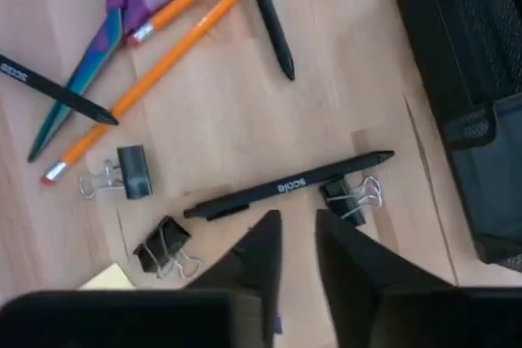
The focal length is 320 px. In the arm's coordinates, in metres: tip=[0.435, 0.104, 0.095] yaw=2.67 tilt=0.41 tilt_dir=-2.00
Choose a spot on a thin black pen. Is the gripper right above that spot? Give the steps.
Thin black pen: pixel (291, 187)
Where the gripper would land: (294, 209)
Error right in the picture ~ -0.003 m
Error up in the picture ~ 0.014 m
Picture right, in the arm's axes = (cos(yaw), sin(yaw)) = (cos(2.67), sin(2.67)) = (-0.891, 0.454)
Picture up, in the arm's axes = (-sin(yaw), cos(yaw)) = (-0.454, -0.891)
Move = error right * picture right + error up * picture up = -0.003 * (-0.891, 0.454) + 0.014 * (-0.454, -0.891) = (-0.004, -0.014) m
Target = tip + move = (0.435, 0.104) + (-0.004, -0.014) = (0.431, 0.090) m
Length of the move = sqrt((-0.004)**2 + (-0.014)**2) = 0.015 m
Lined up (within 0.02 m)? 0.015 < 0.02, so yes
